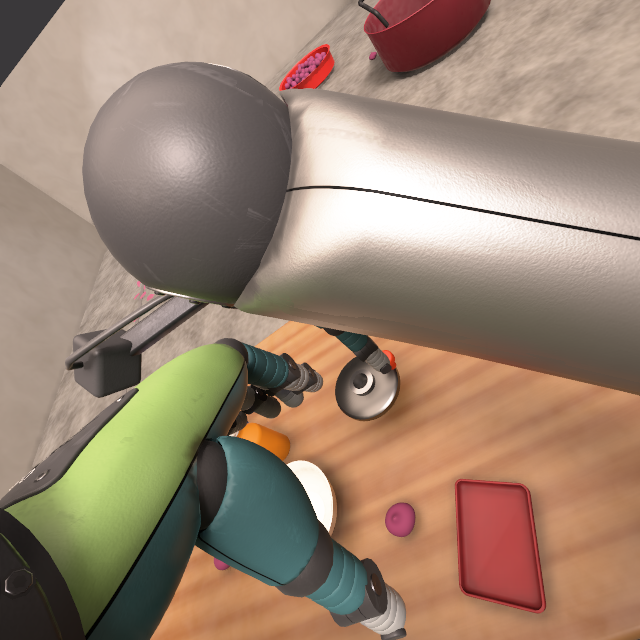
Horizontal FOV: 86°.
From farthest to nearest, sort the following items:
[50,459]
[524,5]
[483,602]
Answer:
[524,5]
[483,602]
[50,459]

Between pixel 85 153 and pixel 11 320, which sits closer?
pixel 85 153

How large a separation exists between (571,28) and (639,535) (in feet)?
9.15

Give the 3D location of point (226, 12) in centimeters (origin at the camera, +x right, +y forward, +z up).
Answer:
(-129.5, 474.6, 426.0)

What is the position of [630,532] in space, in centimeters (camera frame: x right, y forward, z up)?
(33.9, 37.4, -23.2)

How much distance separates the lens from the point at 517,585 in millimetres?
402

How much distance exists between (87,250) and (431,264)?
692.6 cm

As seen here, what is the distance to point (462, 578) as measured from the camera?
1.401 feet

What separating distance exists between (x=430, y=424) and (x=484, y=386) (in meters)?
0.10

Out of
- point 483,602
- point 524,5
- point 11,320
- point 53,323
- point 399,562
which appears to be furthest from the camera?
point 53,323

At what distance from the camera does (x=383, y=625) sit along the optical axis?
0.13m

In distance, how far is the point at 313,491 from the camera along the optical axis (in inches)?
23.81

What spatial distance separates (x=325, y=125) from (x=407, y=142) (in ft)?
0.07

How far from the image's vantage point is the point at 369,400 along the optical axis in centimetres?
55.9

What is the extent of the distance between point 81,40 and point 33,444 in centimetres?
511.7

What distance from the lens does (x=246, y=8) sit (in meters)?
4.77

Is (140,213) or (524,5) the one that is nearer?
(140,213)

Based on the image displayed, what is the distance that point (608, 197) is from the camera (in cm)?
7.0

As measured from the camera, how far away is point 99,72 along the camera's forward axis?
190.20 inches

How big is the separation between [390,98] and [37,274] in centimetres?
491.2

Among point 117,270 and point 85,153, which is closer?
point 85,153

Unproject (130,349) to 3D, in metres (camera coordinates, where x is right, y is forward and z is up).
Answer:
(-0.090, 0.163, -0.014)

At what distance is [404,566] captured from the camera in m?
0.48
